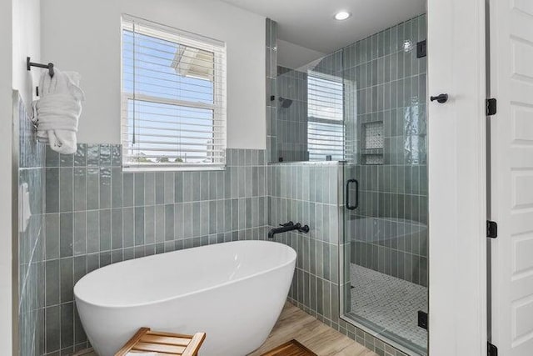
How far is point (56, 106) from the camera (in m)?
1.224
